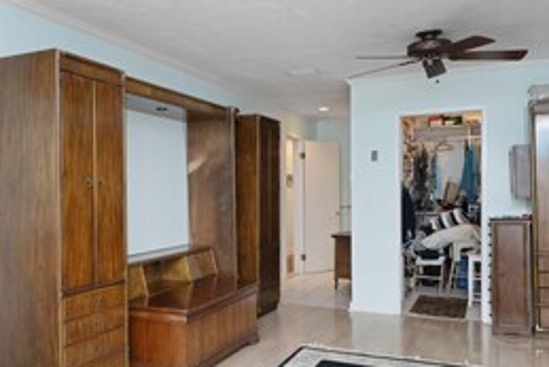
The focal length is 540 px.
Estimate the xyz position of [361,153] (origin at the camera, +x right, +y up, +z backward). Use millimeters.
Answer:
(911, 308, -6105)

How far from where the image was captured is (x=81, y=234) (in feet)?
9.90

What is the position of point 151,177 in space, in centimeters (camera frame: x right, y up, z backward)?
(-113, 5, -474)

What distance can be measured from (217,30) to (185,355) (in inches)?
95.7

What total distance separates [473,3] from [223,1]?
1665 mm

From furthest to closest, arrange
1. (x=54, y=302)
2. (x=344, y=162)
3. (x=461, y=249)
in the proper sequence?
(x=344, y=162)
(x=461, y=249)
(x=54, y=302)

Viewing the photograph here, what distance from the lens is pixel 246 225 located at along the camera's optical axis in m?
5.39

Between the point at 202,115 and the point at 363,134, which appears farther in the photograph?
the point at 363,134

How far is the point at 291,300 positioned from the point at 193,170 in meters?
2.37

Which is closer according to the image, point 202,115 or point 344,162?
point 202,115

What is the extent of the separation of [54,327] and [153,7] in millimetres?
2165

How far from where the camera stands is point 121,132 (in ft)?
11.2

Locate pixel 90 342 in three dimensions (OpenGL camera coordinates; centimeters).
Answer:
(-111, -95, -306)

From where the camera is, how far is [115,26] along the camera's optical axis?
3.97 meters

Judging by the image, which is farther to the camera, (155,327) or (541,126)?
(541,126)

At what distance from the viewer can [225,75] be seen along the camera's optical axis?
5.81m

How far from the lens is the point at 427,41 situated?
419 centimetres

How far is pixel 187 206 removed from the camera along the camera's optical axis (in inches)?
204

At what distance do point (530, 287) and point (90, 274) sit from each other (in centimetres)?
398

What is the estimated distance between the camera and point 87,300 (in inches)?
120

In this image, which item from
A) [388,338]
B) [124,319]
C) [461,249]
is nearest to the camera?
[124,319]

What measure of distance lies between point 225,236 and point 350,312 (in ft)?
6.16

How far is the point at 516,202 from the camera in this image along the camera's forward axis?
5571mm
